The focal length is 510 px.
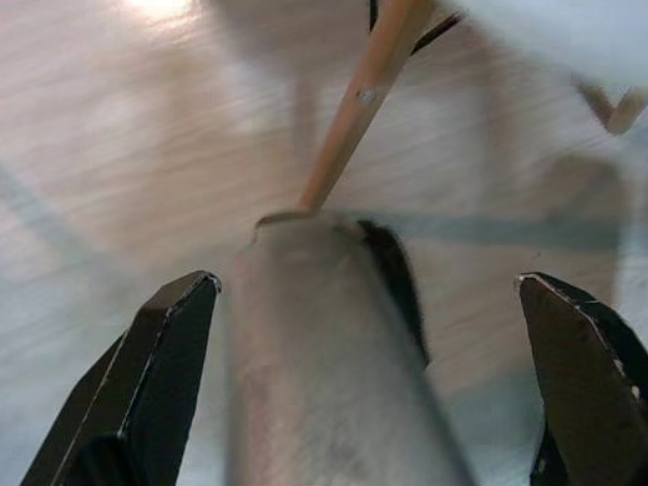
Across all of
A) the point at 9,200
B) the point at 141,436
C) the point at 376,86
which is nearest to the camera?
the point at 141,436

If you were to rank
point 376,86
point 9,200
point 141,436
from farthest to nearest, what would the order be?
1. point 9,200
2. point 376,86
3. point 141,436

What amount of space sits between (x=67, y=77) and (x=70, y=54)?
0.087 feet

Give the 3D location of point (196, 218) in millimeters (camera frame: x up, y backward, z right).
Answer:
(26, -547, -136)

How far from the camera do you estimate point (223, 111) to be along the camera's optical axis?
0.554 meters

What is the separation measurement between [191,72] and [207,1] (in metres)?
0.085

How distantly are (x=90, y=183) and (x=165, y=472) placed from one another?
1.717ft

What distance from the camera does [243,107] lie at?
55.6 cm

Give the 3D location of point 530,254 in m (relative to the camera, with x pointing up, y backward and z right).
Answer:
(-0.014, -0.585, 0.240)

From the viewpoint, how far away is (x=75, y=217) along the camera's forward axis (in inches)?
21.31

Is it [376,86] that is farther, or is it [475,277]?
[475,277]

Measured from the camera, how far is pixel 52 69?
1.792 feet

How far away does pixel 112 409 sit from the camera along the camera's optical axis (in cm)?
7.0

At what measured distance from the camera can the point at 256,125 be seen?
55.5cm

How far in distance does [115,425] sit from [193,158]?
50.8cm

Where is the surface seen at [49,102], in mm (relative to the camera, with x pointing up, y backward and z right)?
(151, -545, -295)

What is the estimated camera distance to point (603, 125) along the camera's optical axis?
0.602 m

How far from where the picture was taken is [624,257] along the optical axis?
23.55 inches

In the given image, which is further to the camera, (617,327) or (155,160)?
(155,160)

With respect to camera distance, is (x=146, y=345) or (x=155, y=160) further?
(x=155, y=160)

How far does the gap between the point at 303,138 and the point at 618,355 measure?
500 millimetres

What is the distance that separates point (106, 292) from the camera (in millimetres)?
539
